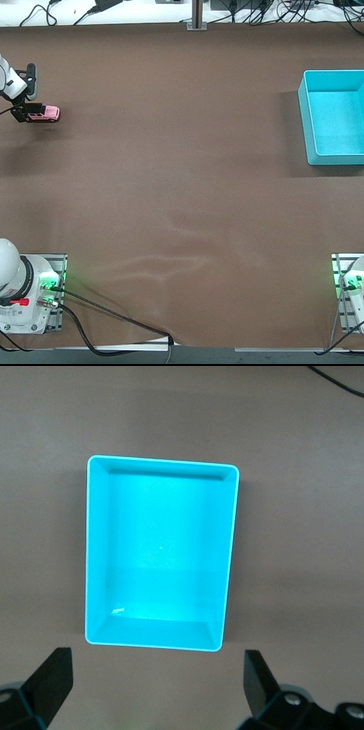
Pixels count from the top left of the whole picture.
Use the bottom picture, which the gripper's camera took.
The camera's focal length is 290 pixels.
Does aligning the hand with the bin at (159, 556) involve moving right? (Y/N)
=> N
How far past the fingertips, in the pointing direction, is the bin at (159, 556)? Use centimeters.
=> 42.0 centimeters
